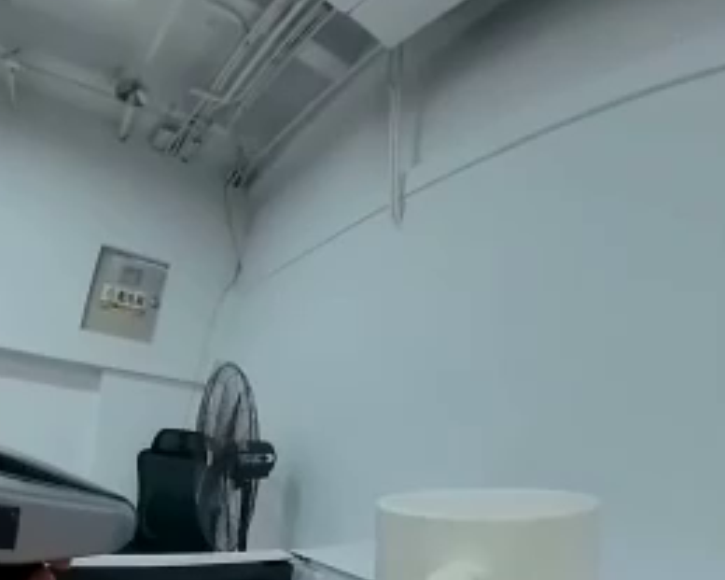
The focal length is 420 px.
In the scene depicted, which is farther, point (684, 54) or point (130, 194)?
point (130, 194)

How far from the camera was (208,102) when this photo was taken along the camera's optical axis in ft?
8.658

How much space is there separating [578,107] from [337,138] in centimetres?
150.6

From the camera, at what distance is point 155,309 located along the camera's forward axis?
276.5cm

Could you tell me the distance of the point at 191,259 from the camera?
2.977 meters

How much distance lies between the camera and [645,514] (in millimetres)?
667

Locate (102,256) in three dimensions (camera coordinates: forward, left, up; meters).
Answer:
(2.642, 1.661, 0.266)

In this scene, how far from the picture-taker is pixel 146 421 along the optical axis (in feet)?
8.475

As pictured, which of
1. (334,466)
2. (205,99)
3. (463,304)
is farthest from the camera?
(205,99)

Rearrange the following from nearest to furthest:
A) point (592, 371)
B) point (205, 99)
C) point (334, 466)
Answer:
point (592, 371), point (334, 466), point (205, 99)

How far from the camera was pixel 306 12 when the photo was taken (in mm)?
2067

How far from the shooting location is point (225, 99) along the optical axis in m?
2.583

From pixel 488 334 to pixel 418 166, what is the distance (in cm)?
87.3

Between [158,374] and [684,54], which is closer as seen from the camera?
[684,54]

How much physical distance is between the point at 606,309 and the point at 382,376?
0.823m

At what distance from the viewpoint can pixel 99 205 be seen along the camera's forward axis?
8.830 ft

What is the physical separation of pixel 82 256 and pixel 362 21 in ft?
6.869

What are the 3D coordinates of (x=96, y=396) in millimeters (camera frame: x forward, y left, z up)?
(2465, 1683, -584)

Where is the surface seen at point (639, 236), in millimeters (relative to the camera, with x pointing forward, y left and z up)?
(917, -668, 160)

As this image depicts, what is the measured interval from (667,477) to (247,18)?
8.927 ft

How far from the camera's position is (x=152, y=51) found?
2.201m

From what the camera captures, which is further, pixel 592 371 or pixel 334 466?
pixel 334 466

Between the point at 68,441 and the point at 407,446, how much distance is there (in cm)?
224.2
